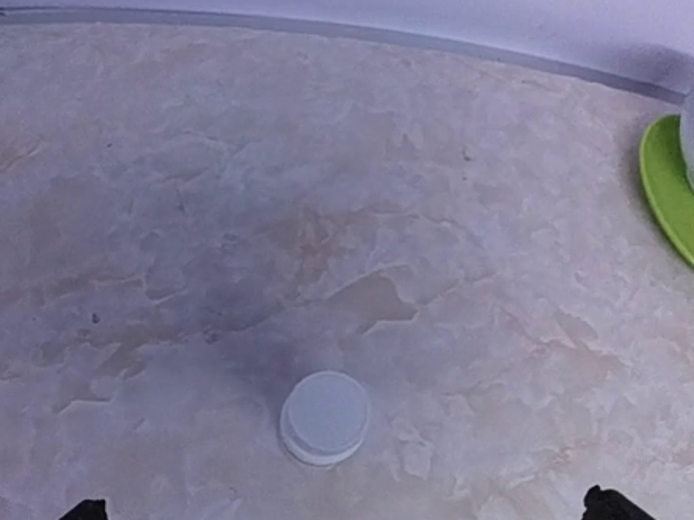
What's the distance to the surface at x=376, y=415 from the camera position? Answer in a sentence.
I'd estimate 24.6 centimeters.

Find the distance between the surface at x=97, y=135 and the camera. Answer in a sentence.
It's 29.6 centimeters away.

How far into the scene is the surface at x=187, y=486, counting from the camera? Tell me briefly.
21.9 centimeters, roughly.

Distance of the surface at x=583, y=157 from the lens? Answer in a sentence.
I'd estimate 34.0 centimeters.

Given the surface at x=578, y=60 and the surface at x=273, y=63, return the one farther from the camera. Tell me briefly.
the surface at x=578, y=60

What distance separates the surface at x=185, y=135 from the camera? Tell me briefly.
30.3 centimeters from the camera.

